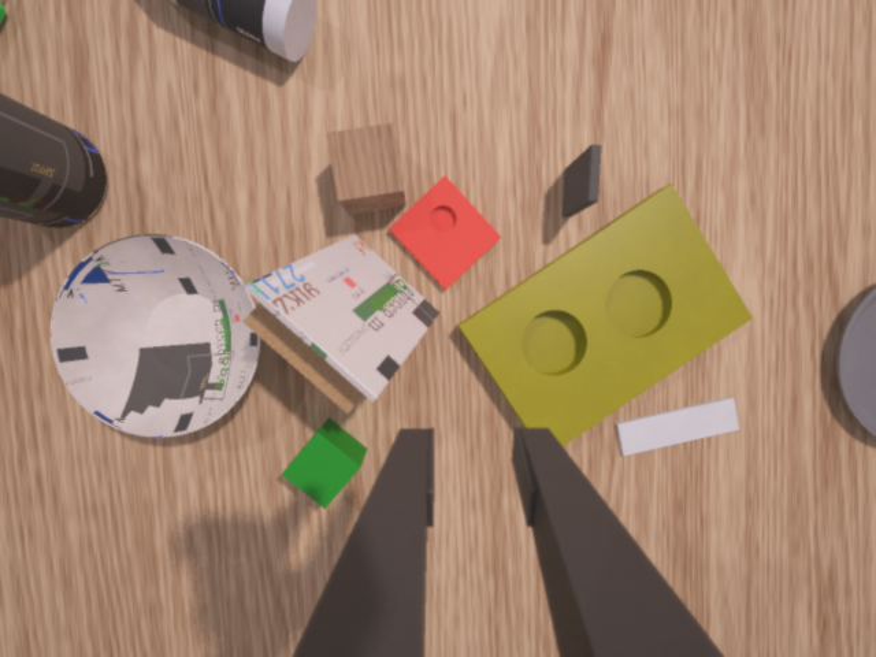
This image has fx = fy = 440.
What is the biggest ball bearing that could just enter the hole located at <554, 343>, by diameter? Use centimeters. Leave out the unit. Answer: 5
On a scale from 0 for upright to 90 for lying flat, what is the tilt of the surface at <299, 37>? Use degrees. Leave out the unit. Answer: 0
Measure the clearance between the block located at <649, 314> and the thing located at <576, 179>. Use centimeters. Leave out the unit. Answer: 2
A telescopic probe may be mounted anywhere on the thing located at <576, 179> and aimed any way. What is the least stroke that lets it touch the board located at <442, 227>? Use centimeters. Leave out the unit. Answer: 5
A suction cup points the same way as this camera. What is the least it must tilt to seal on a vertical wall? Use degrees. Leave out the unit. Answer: 86
